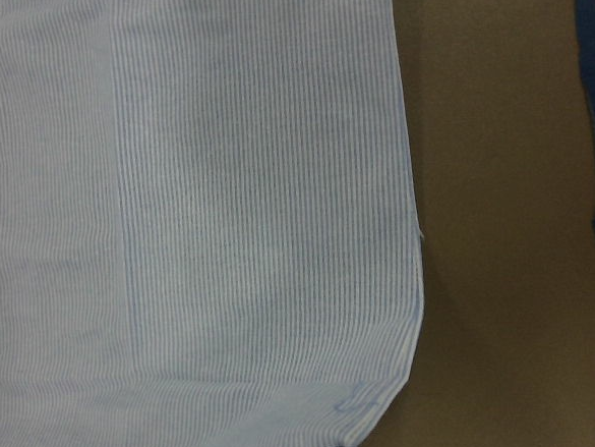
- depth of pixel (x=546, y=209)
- 20.7 cm.
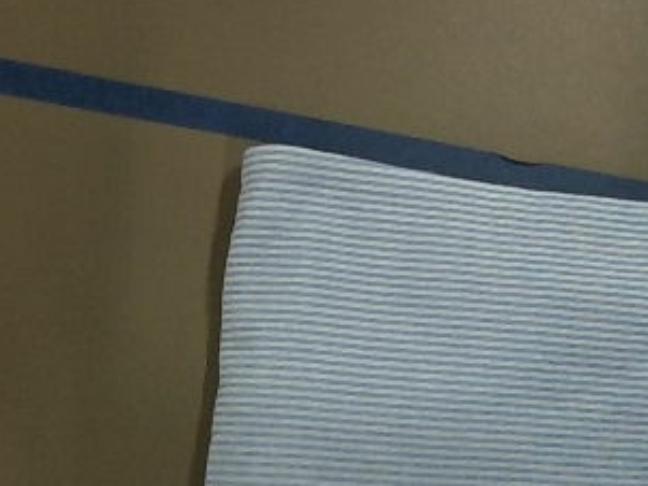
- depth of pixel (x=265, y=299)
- 27.4 cm.
